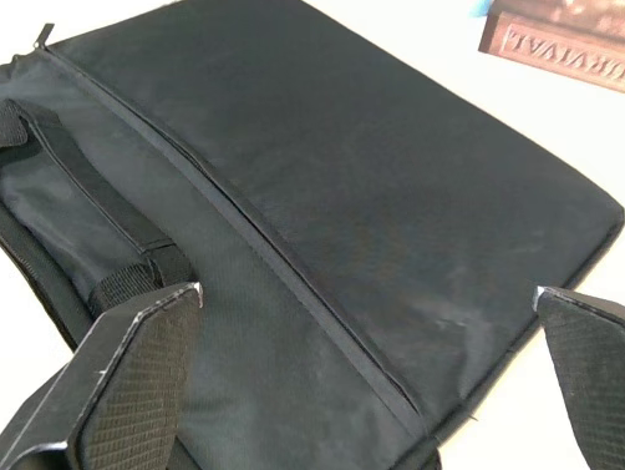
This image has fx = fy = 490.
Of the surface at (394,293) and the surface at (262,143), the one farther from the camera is the surface at (262,143).
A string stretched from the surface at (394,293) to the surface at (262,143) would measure 12.9 cm.
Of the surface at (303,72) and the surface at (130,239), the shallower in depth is the surface at (130,239).
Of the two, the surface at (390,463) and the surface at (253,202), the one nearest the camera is the surface at (390,463).
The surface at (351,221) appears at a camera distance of 27.9 cm.
